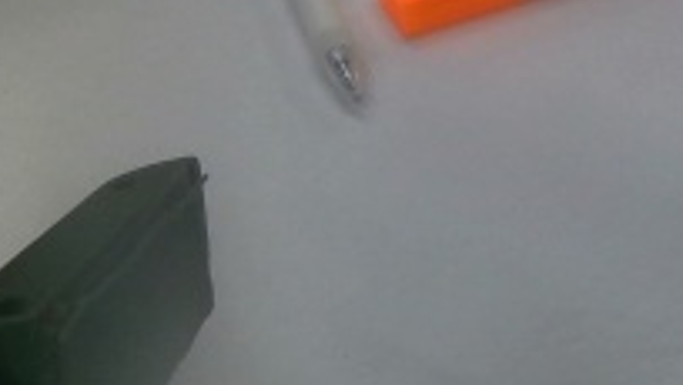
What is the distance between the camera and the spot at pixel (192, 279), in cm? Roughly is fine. Approximately 9 cm.
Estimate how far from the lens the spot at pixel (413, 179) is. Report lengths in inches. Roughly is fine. Approximately 7 in.
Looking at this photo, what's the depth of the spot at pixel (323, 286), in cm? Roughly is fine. Approximately 16 cm.
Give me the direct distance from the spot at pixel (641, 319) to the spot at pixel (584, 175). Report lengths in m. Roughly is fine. Approximately 0.04 m.
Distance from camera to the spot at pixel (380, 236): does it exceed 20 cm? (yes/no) No.
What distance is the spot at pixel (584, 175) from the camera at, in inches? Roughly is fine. Approximately 7 in.
